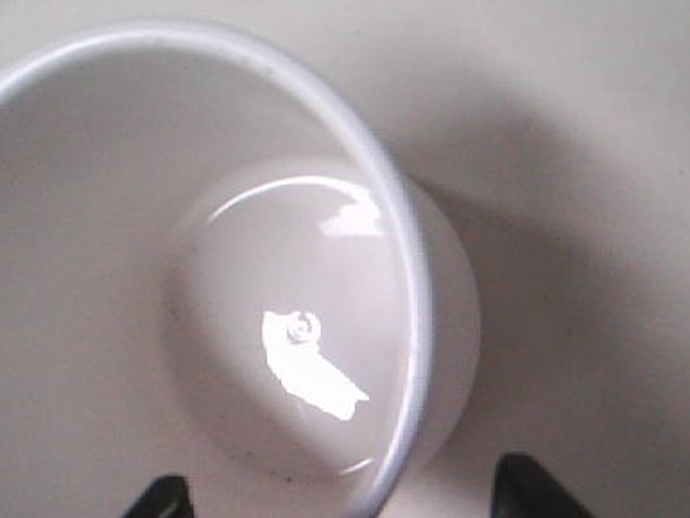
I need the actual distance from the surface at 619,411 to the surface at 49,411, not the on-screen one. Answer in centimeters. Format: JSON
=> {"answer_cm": 11.9}
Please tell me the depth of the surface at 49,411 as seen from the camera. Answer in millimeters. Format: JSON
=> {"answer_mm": 172}
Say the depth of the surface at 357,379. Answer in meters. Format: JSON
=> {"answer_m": 0.206}
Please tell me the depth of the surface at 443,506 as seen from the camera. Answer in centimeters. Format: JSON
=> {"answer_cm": 20.1}
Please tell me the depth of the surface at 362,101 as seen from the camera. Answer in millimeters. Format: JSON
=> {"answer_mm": 215}
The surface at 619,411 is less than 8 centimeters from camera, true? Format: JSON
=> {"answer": false}
